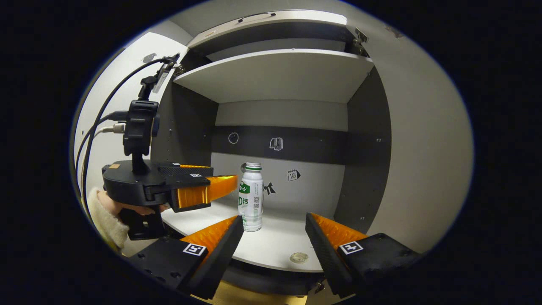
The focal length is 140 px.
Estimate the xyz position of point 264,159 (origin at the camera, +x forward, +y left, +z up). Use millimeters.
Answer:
(435, 22, -13)

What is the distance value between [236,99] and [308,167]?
0.37m

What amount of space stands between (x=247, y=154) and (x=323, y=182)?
0.874 feet

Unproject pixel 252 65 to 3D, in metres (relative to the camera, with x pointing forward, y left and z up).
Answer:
(0.228, 0.041, 0.221)

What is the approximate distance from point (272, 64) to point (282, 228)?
461 mm

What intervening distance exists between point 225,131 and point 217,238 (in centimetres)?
43.7

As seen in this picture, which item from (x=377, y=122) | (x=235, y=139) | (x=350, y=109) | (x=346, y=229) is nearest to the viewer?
(x=346, y=229)

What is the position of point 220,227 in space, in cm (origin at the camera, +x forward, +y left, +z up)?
(11.0, 5.0, -8.0)

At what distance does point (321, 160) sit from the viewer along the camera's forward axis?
39.0cm

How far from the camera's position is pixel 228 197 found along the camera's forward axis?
0.49 metres

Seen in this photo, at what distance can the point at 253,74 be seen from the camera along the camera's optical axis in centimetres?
26.9

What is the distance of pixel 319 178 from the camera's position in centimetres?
39.4

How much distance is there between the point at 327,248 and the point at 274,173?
359 millimetres

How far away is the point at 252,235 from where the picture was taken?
0.917ft

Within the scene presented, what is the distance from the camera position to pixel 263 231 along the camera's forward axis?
302 millimetres

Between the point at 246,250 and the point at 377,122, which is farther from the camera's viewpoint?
the point at 246,250

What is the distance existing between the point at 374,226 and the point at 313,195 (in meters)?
0.27

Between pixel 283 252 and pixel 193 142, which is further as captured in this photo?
pixel 193 142

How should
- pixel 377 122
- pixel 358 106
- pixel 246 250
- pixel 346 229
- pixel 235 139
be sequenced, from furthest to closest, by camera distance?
pixel 235 139 > pixel 358 106 > pixel 246 250 > pixel 377 122 > pixel 346 229

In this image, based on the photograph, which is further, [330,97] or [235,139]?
[235,139]

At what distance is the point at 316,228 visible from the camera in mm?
104

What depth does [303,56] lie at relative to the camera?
0.594 feet

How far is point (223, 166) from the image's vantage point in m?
0.48
